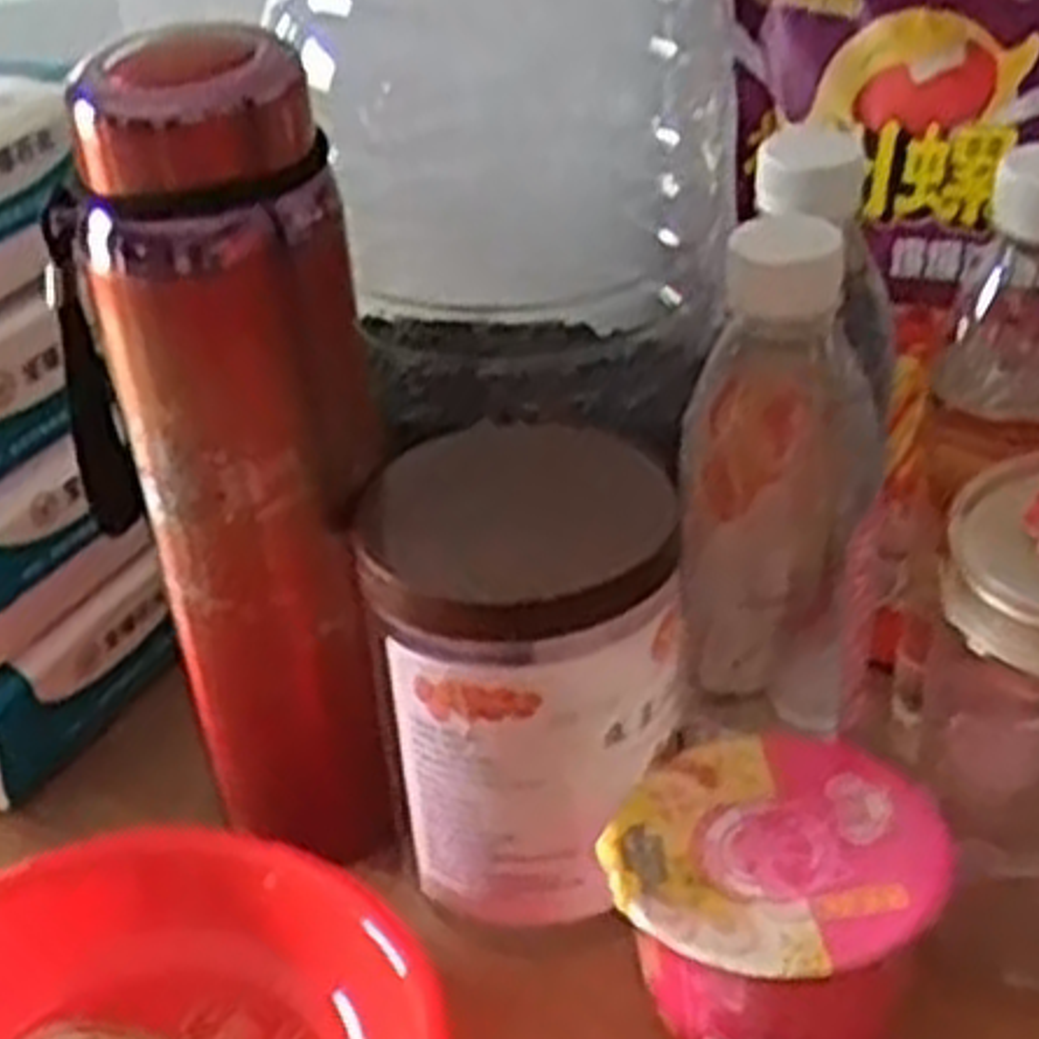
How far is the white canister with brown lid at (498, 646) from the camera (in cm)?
53.8
